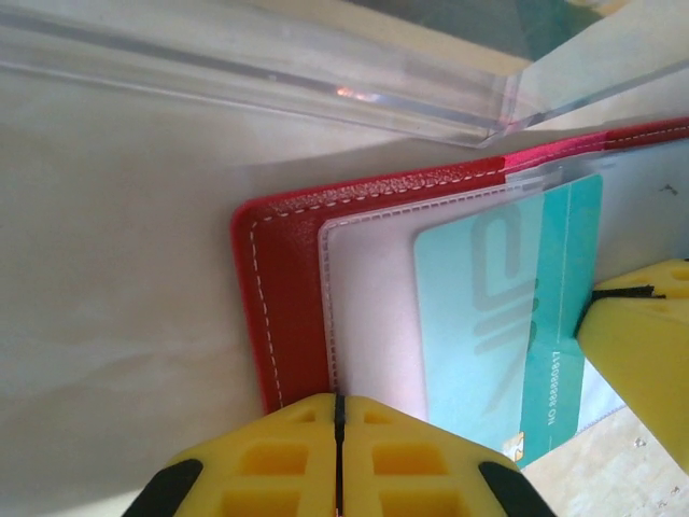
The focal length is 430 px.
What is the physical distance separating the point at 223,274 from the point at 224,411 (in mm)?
30

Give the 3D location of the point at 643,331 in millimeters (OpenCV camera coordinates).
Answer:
(72, 16, 98)

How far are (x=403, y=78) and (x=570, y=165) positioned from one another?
5.0 cm

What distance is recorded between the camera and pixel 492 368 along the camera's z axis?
105 mm

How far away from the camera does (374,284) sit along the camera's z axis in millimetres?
84

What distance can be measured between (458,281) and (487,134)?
0.033m

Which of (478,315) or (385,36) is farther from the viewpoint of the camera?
(478,315)

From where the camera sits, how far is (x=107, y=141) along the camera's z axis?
0.063 metres

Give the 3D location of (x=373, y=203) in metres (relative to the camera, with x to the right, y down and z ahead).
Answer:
(0.007, -0.011, 0.080)

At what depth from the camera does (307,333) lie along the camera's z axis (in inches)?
3.26

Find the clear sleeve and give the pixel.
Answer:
[371, 302]

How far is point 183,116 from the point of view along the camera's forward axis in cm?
6.6

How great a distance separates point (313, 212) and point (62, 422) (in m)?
0.057

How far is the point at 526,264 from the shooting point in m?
0.100

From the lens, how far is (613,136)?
11.0cm

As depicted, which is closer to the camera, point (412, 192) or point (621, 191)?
point (412, 192)

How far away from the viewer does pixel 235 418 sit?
89mm
